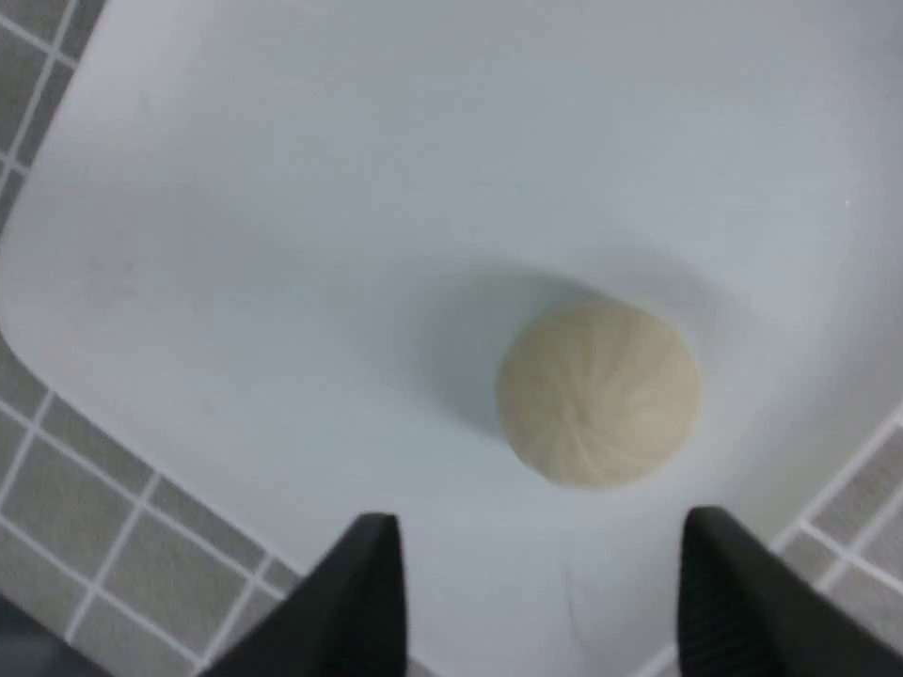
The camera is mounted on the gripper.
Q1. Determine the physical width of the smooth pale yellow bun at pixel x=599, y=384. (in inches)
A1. 2.0 inches

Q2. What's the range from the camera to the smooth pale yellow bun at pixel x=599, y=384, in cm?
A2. 20.7 centimetres

